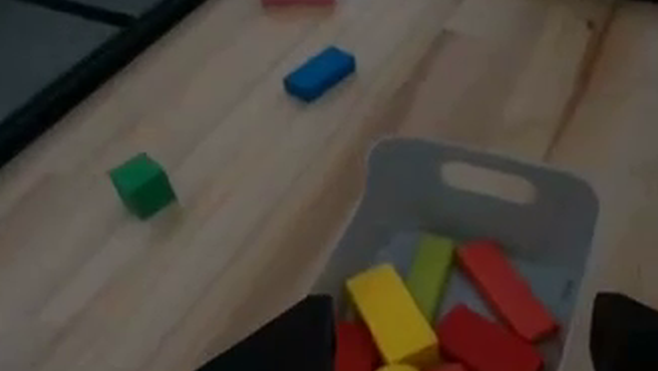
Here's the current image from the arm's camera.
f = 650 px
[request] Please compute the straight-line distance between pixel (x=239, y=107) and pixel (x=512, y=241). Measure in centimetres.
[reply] 27.1 centimetres
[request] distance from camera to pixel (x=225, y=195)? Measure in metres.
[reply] 0.493 metres
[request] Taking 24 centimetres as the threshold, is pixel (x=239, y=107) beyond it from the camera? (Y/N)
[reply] Y
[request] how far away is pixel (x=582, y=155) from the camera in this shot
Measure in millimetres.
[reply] 474 millimetres
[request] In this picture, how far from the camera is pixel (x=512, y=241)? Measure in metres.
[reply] 0.403 metres
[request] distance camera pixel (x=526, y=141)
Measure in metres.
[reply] 0.493 metres
